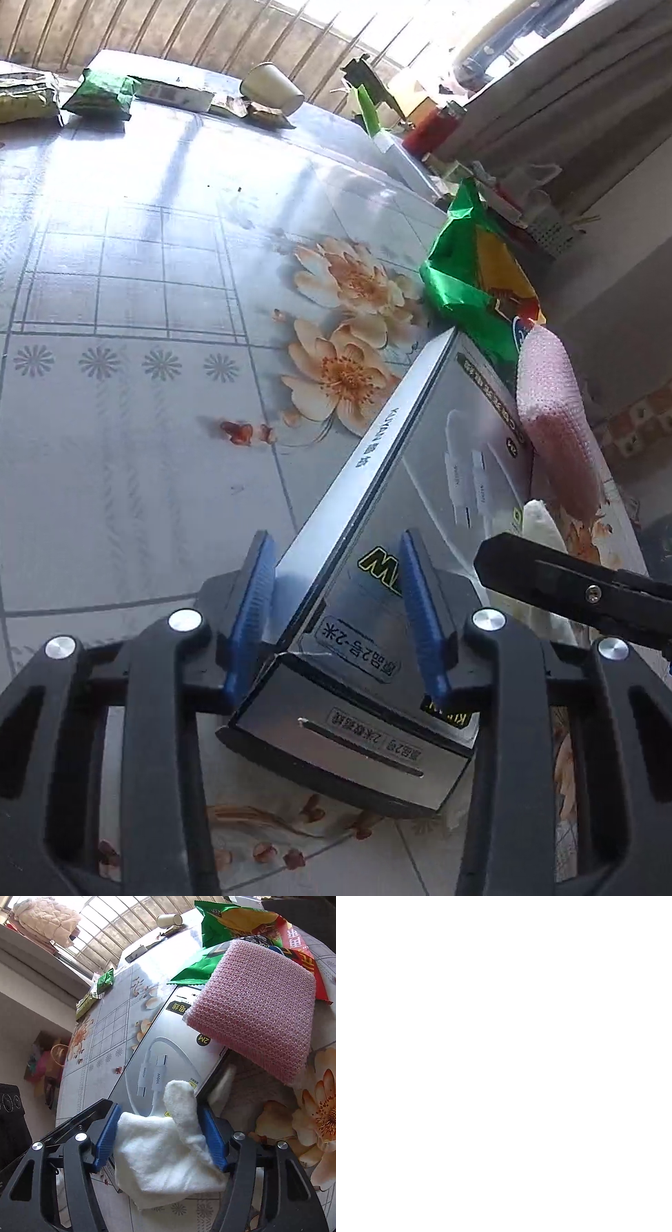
Prompt: Say which is more distant from the camera: the white cloth seen at (159, 1149) or the spot at (121, 984).
Response: The farther one is the spot at (121, 984).

Prompt: Given the spot at (192, 934) and the spot at (206, 1003), return the one closer to the camera.
Response: Closer: the spot at (206, 1003)

Prompt: distance camera the spot at (60, 1015)
I need it in cm.
Response: Depth: 93.4cm.

Prompt: Which of these is closer to the viewer: the spot at (156, 1163) or the spot at (35, 1124)?
Response: The spot at (156, 1163) is the nearer one.

Prompt: Tell me the distance from the camera to the spot at (114, 980). I need it in cm.
Response: Depth: 36.6cm.

